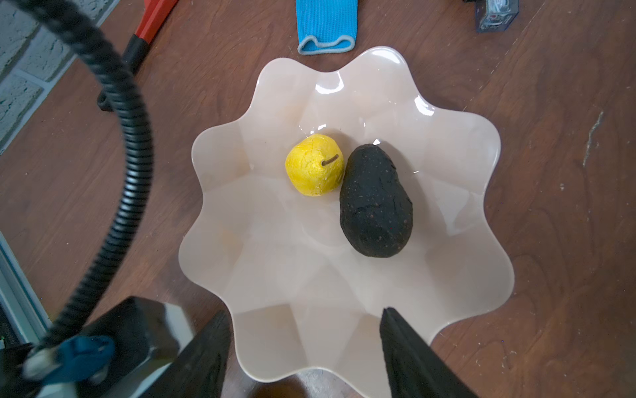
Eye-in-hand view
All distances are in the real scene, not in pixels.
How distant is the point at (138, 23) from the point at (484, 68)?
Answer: About 48 cm.
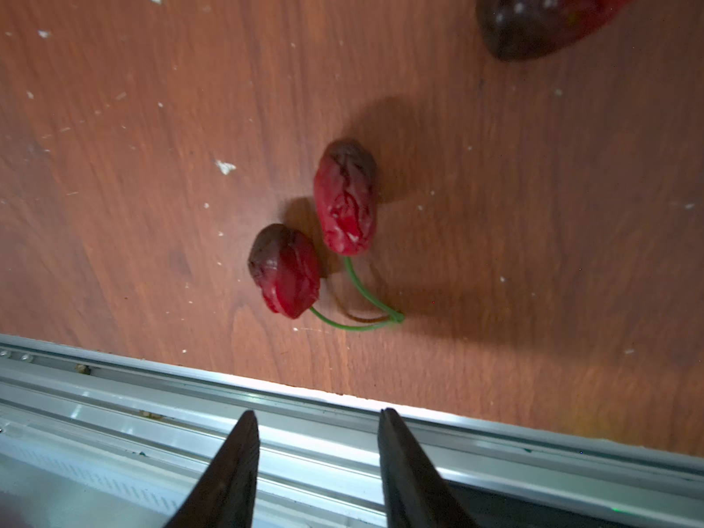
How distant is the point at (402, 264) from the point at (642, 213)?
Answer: About 7 cm.
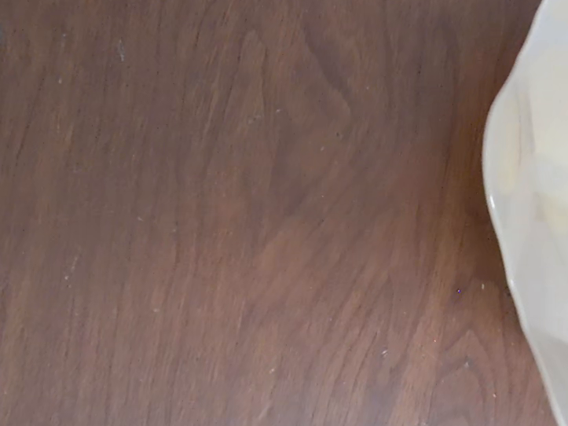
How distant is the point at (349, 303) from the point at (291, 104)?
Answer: About 8 cm.
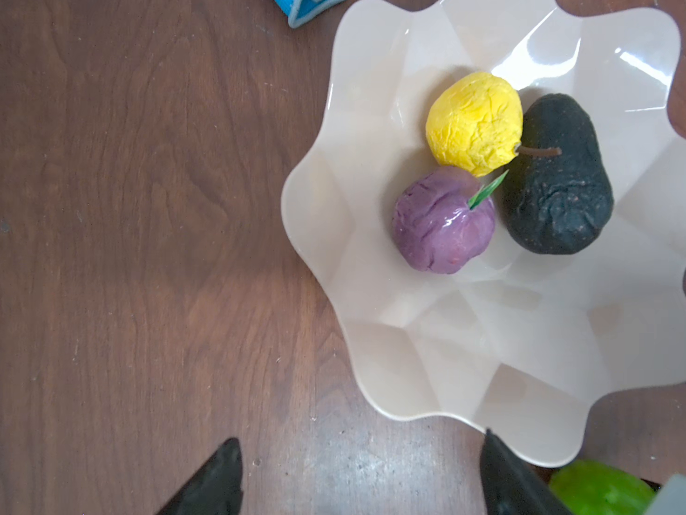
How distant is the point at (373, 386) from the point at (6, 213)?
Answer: About 25 cm.
